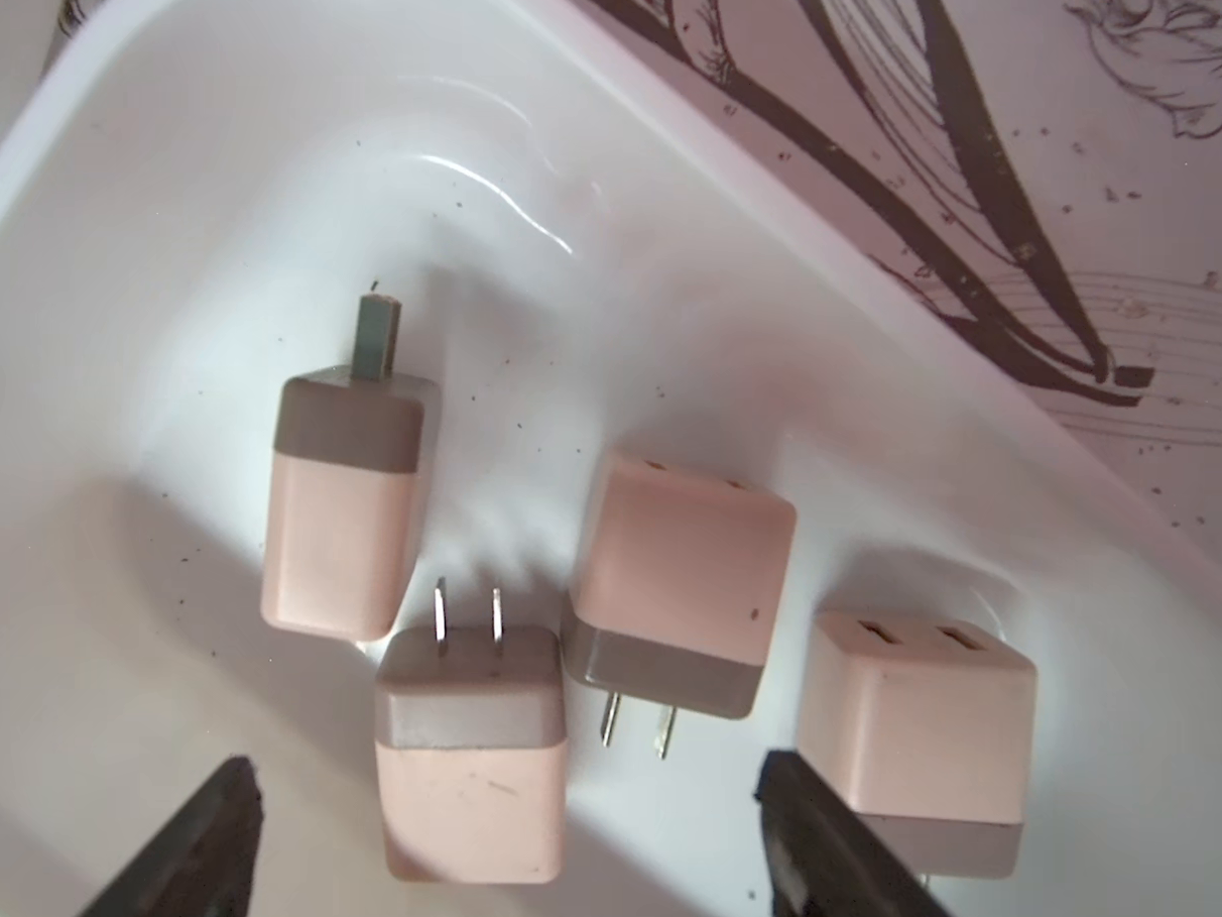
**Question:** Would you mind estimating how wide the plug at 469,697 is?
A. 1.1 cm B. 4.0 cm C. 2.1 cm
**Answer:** B

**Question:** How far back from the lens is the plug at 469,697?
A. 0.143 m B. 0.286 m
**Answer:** A

